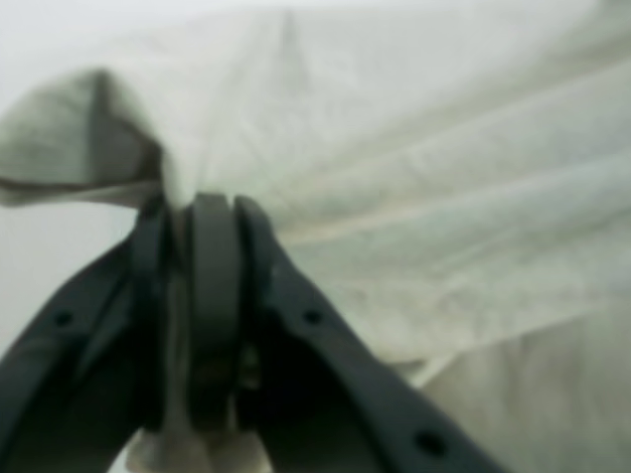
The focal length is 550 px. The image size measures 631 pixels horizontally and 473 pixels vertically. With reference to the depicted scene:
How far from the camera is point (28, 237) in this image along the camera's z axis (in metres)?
0.20

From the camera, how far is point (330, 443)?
0.07 meters

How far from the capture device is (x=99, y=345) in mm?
77

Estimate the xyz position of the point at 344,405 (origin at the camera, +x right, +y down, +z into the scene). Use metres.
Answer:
(0.003, 0.021, 0.071)

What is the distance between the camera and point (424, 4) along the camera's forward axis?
0.18 meters

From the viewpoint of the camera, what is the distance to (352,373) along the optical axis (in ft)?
0.24

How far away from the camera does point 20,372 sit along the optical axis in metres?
0.07

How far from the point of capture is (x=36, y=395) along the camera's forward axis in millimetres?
63

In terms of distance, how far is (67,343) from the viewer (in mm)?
73

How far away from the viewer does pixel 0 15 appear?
20.4cm
